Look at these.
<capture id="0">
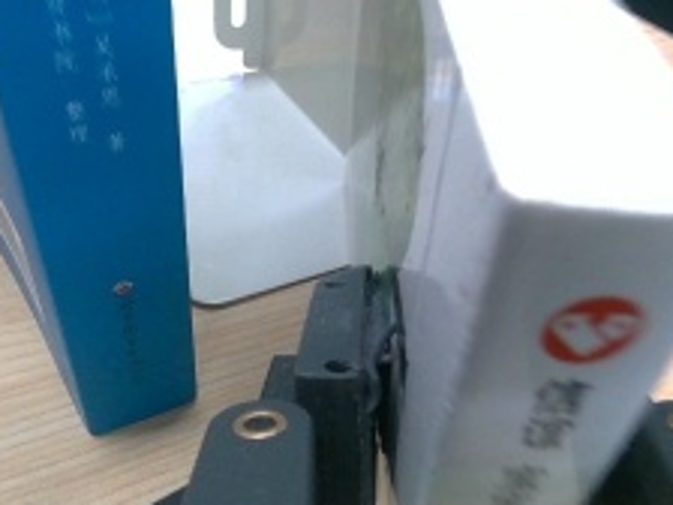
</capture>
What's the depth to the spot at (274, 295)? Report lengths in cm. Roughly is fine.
21

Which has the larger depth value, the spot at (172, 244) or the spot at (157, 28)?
spot at (172, 244)

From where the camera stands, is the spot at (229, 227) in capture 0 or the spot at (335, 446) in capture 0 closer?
spot at (335, 446) in capture 0

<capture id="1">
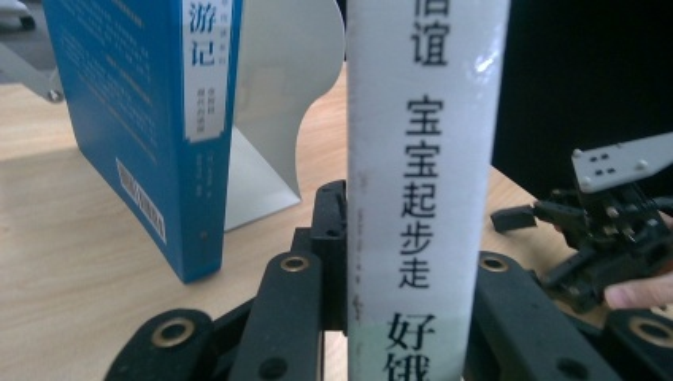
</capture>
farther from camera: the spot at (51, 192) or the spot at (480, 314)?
spot at (51, 192)

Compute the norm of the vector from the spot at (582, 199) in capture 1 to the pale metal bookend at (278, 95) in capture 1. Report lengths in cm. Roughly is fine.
26

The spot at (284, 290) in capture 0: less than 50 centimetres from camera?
yes

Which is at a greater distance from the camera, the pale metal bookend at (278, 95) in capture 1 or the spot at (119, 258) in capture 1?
pale metal bookend at (278, 95) in capture 1

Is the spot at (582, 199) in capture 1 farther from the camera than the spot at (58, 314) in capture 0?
yes

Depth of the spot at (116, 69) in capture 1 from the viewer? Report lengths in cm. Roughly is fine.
17

